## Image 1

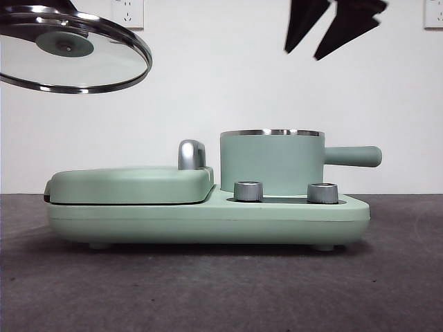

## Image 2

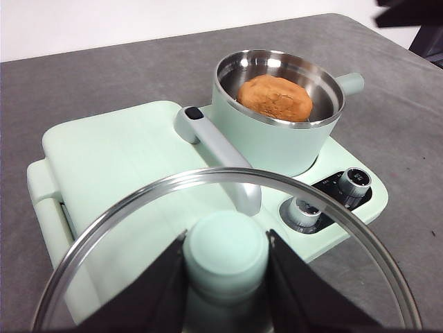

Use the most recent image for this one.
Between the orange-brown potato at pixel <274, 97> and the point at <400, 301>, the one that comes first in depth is the point at <400, 301>.
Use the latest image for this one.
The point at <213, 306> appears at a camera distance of 10.4 cm.
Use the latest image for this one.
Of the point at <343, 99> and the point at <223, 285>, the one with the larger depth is the point at <343, 99>.
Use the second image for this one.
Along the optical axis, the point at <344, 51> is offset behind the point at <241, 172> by 60.3 cm.
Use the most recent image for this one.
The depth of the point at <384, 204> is 38.2 cm.
